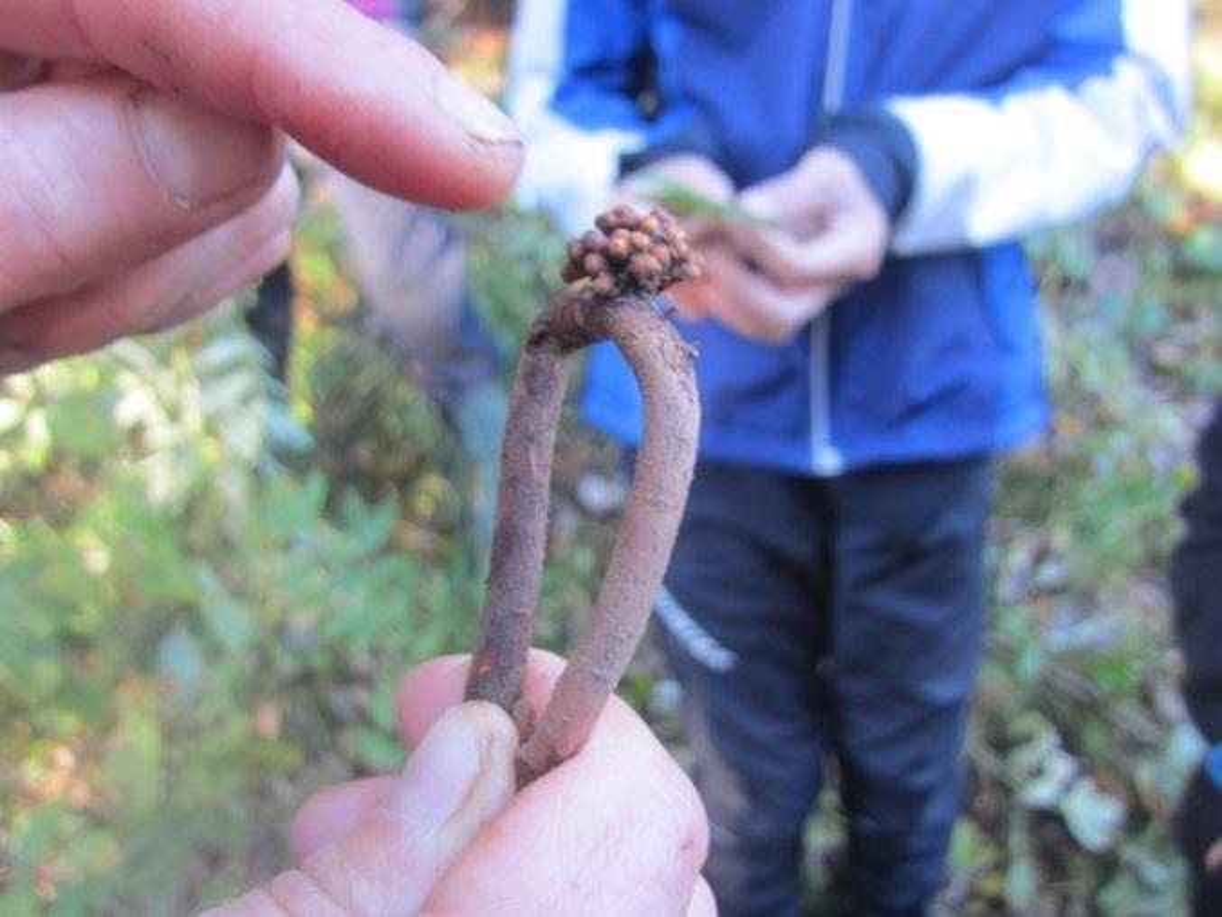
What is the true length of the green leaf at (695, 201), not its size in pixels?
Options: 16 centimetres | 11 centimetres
11 centimetres
